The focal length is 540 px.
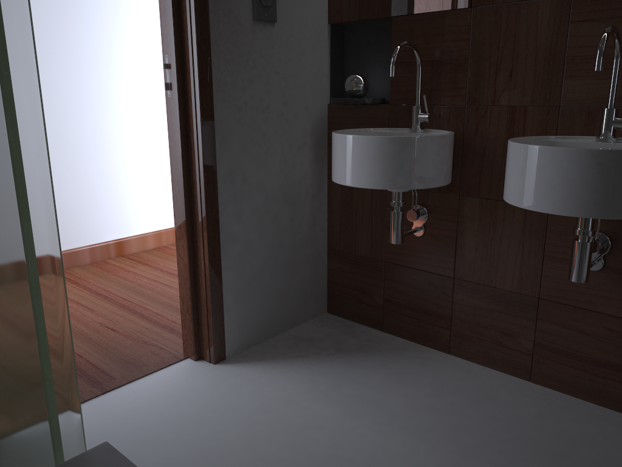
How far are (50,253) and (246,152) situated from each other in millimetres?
1274

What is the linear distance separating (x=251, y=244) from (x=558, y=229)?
109 cm

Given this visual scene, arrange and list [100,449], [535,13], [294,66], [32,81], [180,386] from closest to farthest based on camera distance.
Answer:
[32,81] < [100,449] < [535,13] < [180,386] < [294,66]

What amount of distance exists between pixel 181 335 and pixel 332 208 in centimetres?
85

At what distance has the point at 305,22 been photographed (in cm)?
211

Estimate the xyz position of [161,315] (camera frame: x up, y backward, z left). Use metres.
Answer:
(-0.38, -2.49, 0.69)

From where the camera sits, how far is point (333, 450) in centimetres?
155

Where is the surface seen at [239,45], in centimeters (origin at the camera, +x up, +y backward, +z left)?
(66, -189, 25)

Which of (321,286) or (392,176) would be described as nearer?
(392,176)

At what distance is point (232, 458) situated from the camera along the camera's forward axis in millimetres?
1521

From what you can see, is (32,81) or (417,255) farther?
(417,255)

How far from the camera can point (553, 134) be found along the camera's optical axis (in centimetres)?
170

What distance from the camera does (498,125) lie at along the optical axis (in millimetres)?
1814

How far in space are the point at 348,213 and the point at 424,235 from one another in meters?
0.38

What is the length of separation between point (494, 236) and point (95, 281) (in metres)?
2.13

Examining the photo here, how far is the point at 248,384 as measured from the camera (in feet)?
6.26

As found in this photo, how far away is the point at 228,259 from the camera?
2.02 meters

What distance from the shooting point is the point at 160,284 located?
290 cm

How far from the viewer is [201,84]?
5.90 ft

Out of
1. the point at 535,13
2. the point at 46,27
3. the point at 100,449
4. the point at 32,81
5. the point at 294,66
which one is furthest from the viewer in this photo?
the point at 46,27

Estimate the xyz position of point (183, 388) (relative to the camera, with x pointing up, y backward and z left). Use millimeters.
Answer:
(-543, -1883, 447)

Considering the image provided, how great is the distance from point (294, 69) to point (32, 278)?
1.56 metres

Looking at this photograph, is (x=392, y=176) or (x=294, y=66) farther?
(x=294, y=66)
